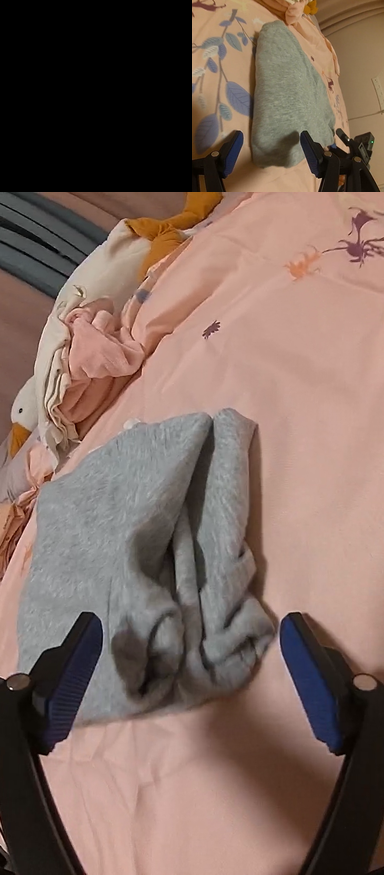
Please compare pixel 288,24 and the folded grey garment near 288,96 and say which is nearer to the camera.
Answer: Should be the folded grey garment near 288,96.
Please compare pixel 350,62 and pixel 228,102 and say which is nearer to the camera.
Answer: Should be pixel 228,102.
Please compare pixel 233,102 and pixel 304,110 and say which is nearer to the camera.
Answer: Should be pixel 233,102.
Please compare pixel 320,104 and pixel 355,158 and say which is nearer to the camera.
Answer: Should be pixel 355,158.
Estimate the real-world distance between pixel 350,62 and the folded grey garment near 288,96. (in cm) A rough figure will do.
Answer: Just about 138 cm.
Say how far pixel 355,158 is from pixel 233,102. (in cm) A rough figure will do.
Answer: It comes to 14 cm.
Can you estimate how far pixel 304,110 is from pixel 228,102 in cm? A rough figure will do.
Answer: Around 10 cm.
